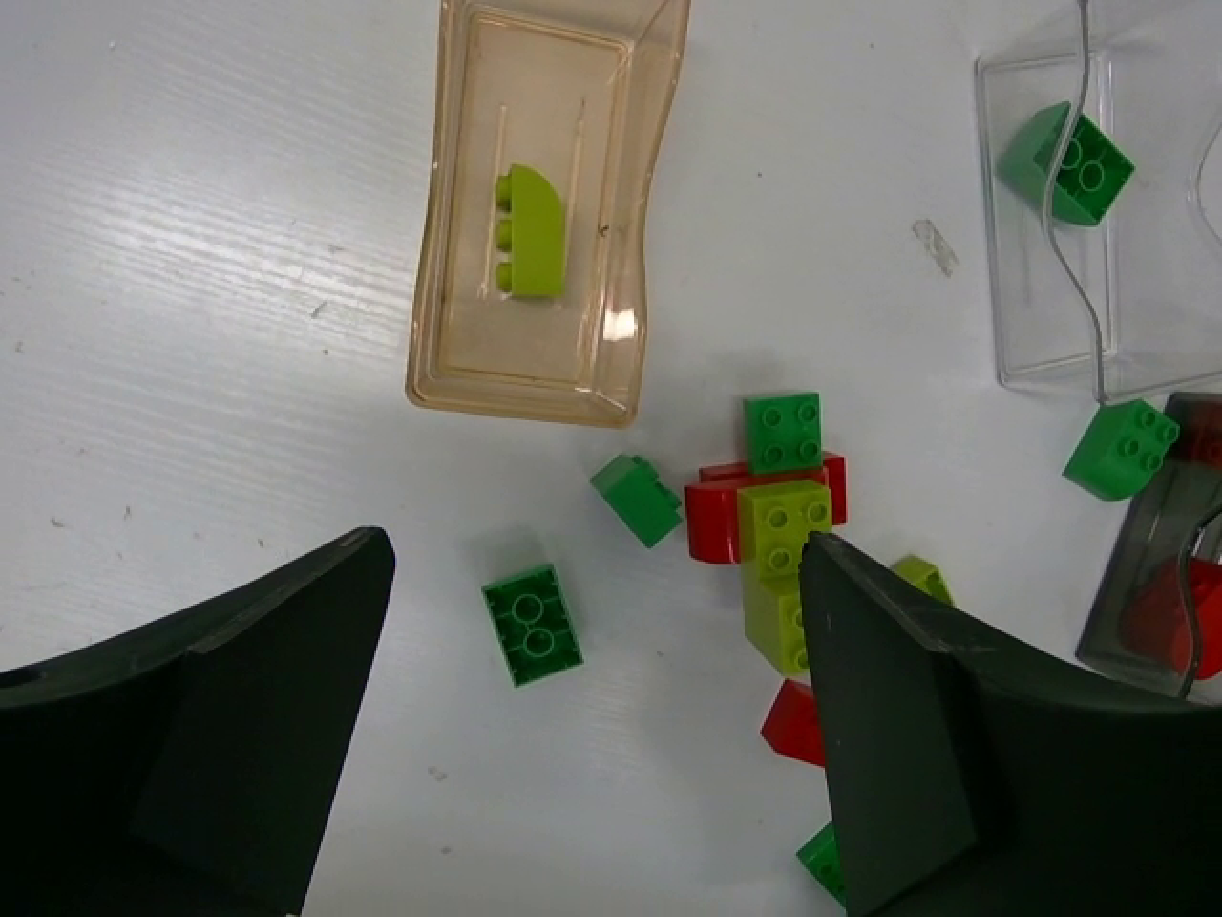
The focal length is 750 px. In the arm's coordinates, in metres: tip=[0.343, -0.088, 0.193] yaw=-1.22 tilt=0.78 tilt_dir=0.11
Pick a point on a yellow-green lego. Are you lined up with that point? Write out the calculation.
Yellow-green lego: pixel (531, 230)
Spot straight below the gripper: (502, 448)
Error right in the image ≈ 0.008 m
Error up in the image ≈ 0.086 m
Image right, in the arm's axes = (cos(yaw), sin(yaw)) = (cos(-1.22), sin(-1.22)) = (0.344, -0.939)
Image up, in the arm's axes = (-sin(yaw), cos(yaw)) = (0.939, 0.344)
Move = error right · image right + error up · image up = 0.008 · (0.344, -0.939) + 0.086 · (0.939, 0.344) = (0.084, 0.022) m
Target = tip + move = (0.343, -0.088) + (0.084, 0.022) = (0.427, -0.066) m
Distance to move = √(0.084² + 0.022²) = 0.087 m
Lined up (within 0.02 m)? 0.087 ≥ 0.02, so no
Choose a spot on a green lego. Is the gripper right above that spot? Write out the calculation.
Green lego: pixel (1127, 444)
Spot straight below the gripper: (502, 448)
Error right in the image ≈ 0.301 m
Error up in the image ≈ -0.001 m
Image right, in the arm's axes = (cos(yaw), sin(yaw)) = (cos(-1.22), sin(-1.22)) = (0.344, -0.939)
Image up, in the arm's axes = (-sin(yaw), cos(yaw)) = (0.939, 0.344)
Move = error right · image right + error up · image up = 0.301 · (0.344, -0.939) + (-0.001) · (0.939, 0.344) = (0.103, -0.283) m
Target = tip + move = (0.343, -0.088) + (0.103, -0.283) = (0.446, -0.371) m
Distance to move = √(0.103² + (-0.283)²) = 0.301 m
Lined up (within 0.02 m)? 0.301 ≥ 0.02, so no
